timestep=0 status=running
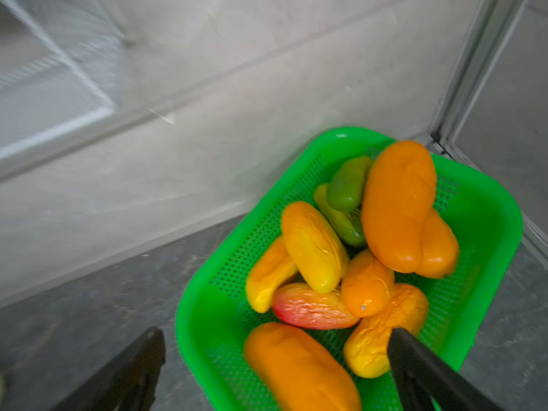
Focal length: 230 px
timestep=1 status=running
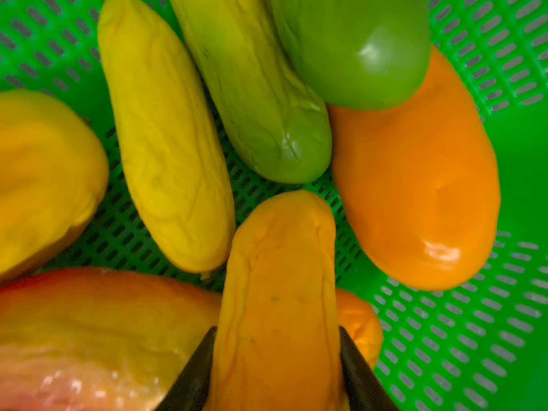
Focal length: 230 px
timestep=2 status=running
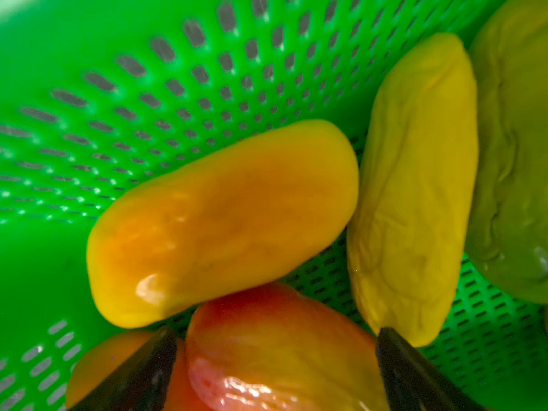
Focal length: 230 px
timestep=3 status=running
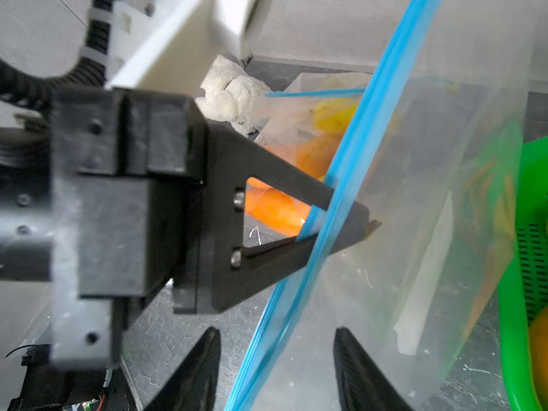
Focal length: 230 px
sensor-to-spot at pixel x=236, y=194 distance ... 86 millimeters.
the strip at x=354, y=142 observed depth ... 107 millimeters.
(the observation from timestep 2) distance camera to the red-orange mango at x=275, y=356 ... 85 millimeters.
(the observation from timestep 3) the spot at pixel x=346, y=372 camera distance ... 78 millimeters.
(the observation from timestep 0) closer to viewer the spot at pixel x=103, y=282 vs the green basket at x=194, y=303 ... The green basket at x=194, y=303.
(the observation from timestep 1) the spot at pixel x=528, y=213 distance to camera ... 132 millimeters.
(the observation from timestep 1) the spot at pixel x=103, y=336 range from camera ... 87 millimeters.
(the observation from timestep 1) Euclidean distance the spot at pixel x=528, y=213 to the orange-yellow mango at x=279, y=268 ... 158 millimeters.
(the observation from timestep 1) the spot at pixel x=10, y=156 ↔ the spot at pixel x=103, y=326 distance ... 65 millimeters.
